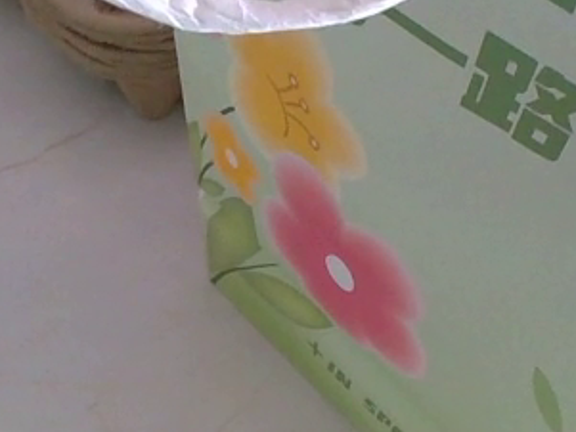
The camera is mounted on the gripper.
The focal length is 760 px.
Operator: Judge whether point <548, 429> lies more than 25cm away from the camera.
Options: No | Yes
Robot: No
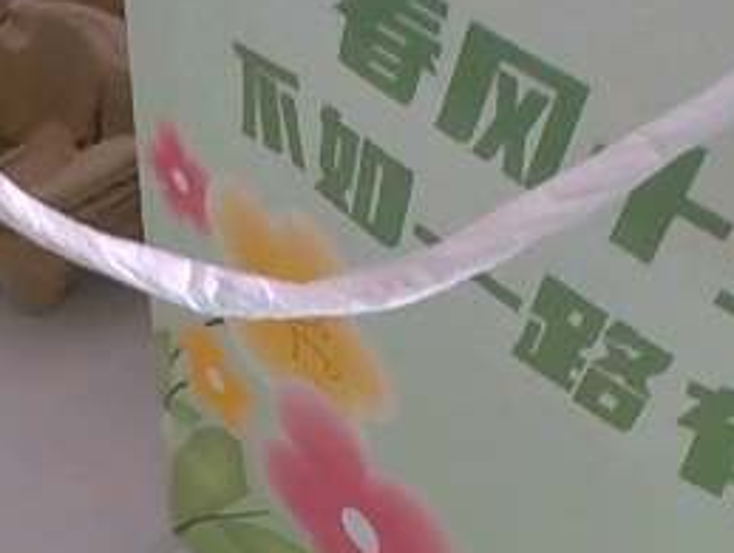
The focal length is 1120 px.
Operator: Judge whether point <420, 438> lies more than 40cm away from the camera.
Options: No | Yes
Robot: No
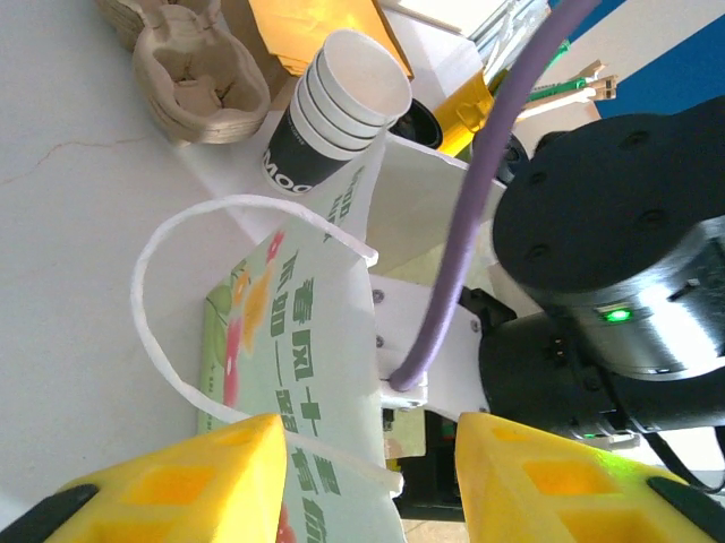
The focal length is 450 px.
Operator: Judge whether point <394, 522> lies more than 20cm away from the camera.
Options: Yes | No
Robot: No
